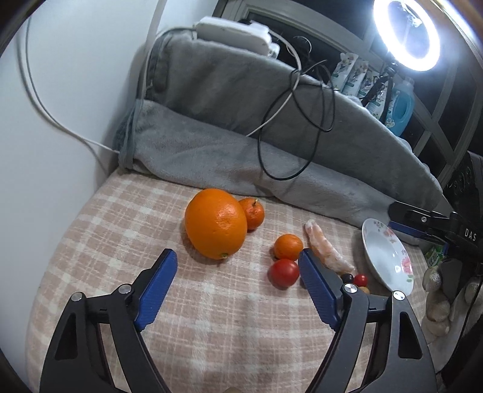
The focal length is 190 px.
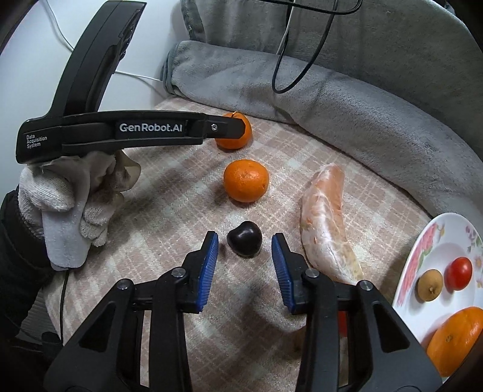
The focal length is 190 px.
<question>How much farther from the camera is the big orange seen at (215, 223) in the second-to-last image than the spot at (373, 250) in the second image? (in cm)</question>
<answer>4.8 cm.</answer>
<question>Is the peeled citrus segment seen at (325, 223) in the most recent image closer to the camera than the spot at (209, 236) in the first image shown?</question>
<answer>Yes.</answer>
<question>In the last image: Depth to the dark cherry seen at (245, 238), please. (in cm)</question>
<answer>About 12.2 cm.</answer>
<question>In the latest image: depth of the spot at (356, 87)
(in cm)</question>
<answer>About 13.3 cm.</answer>
